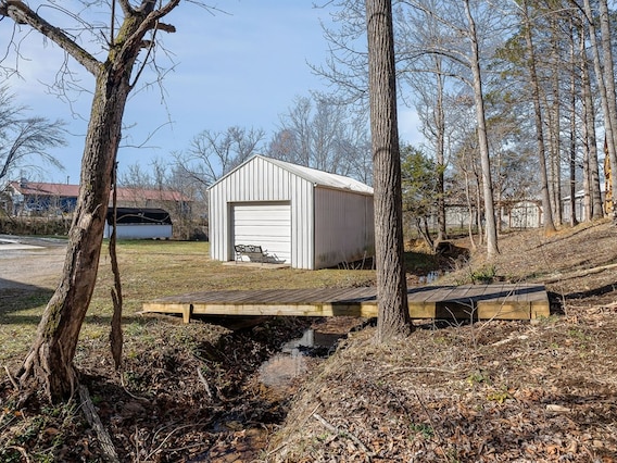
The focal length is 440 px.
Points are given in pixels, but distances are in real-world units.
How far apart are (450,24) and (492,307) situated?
8.48m

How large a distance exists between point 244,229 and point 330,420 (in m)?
11.6

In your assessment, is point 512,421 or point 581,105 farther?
point 581,105

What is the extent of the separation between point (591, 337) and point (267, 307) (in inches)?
132

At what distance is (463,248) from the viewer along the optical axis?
734 inches

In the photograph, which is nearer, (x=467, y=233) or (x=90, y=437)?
(x=90, y=437)

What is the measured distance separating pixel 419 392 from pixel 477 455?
0.73 meters

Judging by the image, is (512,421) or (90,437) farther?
(90,437)

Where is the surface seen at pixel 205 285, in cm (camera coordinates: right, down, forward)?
(-215, 113, 917)

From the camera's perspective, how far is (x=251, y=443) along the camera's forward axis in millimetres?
3451

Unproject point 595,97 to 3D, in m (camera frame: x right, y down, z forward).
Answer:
(9.71, -4.53, 14.64)

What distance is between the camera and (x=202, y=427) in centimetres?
373

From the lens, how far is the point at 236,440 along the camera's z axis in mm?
3520

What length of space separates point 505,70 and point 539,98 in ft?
4.72

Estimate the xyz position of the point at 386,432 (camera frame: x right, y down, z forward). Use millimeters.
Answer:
(444, 1144, 2483)

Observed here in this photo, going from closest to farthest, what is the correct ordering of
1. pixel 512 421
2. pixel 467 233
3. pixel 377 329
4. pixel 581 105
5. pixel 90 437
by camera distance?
pixel 512 421 → pixel 90 437 → pixel 377 329 → pixel 581 105 → pixel 467 233

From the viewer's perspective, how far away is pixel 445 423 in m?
2.46

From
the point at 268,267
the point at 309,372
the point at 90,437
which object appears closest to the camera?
the point at 90,437

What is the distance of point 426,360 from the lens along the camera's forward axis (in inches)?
134

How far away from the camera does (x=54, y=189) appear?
38.4m

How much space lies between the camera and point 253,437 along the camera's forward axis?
3572mm

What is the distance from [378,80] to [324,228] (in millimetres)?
9183

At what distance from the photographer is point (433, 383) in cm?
299
